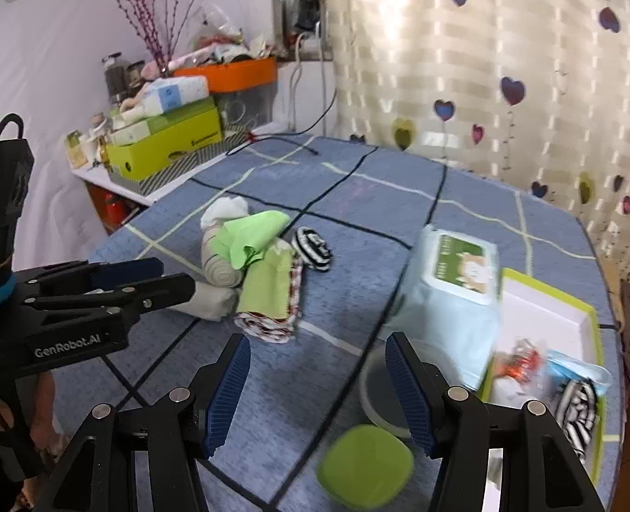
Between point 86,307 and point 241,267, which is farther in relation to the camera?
point 241,267

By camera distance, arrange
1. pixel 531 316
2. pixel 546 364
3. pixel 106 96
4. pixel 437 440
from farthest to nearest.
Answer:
1. pixel 106 96
2. pixel 531 316
3. pixel 546 364
4. pixel 437 440

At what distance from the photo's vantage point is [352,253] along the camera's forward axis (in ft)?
1.12

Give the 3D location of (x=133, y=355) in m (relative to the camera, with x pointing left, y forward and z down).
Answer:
(0.188, 0.236, 0.102)

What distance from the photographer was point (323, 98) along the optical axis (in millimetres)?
707

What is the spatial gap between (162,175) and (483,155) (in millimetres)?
715

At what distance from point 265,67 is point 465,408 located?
2.720ft

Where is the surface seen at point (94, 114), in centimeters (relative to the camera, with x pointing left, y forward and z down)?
(85.3, 74.1, -55.6)

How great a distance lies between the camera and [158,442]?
0.169 feet

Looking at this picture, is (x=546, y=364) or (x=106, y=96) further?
(x=106, y=96)

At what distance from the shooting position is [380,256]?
33.2cm

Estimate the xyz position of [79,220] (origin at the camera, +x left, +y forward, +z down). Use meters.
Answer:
(0.966, 0.856, -0.156)

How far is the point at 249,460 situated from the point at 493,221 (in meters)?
0.46

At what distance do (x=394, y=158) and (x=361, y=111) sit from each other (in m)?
0.15

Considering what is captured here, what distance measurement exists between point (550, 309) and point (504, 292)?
73 millimetres

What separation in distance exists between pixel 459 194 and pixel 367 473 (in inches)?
18.20

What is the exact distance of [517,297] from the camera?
27.4cm

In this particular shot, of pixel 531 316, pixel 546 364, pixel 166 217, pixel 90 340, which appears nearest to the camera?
pixel 90 340

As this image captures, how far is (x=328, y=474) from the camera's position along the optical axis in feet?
0.41

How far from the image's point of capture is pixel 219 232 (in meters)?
0.30

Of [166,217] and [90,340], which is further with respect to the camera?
[166,217]

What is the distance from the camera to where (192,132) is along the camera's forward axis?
1.966ft

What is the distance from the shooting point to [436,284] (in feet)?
0.68
